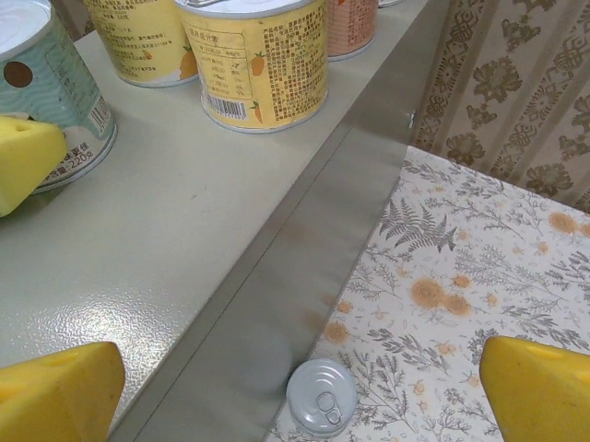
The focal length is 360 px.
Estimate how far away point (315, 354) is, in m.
0.464
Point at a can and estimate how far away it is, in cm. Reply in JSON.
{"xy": [261, 50], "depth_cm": 15.9}
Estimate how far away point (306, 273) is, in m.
0.267
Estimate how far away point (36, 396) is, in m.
0.064
